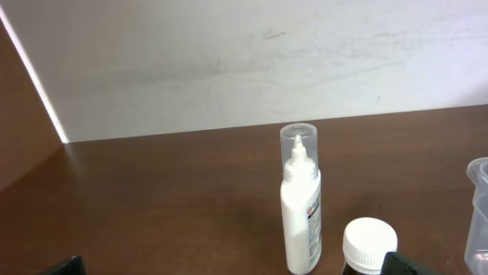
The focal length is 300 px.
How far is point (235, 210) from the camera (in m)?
0.40
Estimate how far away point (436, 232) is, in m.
0.31
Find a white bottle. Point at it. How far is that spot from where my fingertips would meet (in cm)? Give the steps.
Where the fingertips would meet: pixel (232, 269), depth ≈ 9.5 cm
White bottle: pixel (301, 185), depth ≈ 24.5 cm
Forward = object depth - fingertip depth = 24.5 - 9.5 = 15.0 cm
Right of the fingertips ≈ 5.4 cm
Down from the fingertips ≈ -1.6 cm
Distance = √(forward² + right² + down²) = √(15.0² + 5.4² + (-1.6)²) = 16.0 cm
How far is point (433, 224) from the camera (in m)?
0.32
